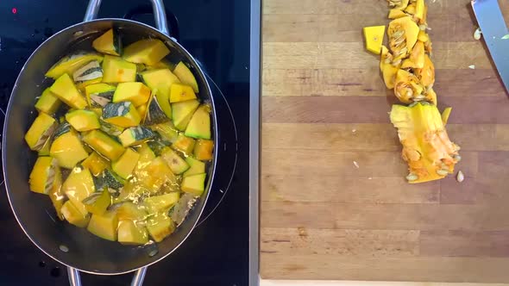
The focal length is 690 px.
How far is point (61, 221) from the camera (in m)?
0.781
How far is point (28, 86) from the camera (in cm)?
74.8
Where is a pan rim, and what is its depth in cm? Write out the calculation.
Location: (214, 133)
Opposite edges: (78, 270), (147, 25)
Span in the image = sqrt((147 - 78)**2 + (270 - 25)**2) = 255 px
Real span ~ 26.2 cm
Depth = focal length * real span / span in the image = 690 * 26.2 / 255 = 70.9 cm
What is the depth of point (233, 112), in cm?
77.5
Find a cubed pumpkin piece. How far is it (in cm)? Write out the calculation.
Location: (72, 63)
Opposite edges: (45, 74), (98, 53)
Span in the image = sqrt((98 - 45)**2 + (74 - 53)**2) = 57 px
Real span ~ 6.3 cm
Depth = focal length * real span / span in the image = 690 * 6.3 / 57 = 76.3 cm
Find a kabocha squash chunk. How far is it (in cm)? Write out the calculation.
Location: (424, 142)
Opposite edges: (409, 107), (439, 178)
Span in the image = sqrt((439 - 409)**2 + (178 - 107)**2) = 77 px
Real span ~ 8.3 cm
Depth = focal length * real span / span in the image = 690 * 8.3 / 77 = 74.4 cm
